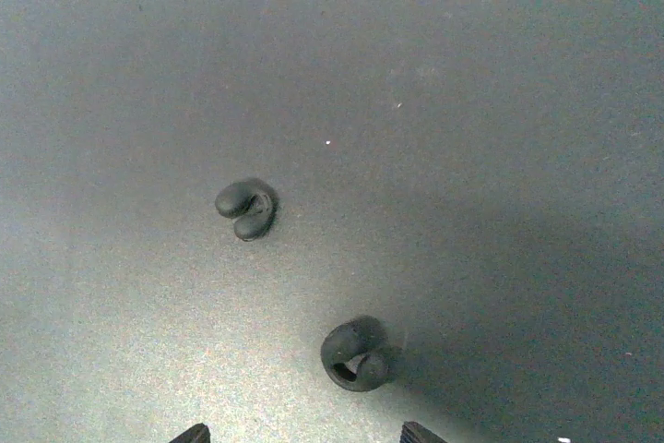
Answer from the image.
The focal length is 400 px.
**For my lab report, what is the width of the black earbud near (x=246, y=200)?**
about 0.021 m

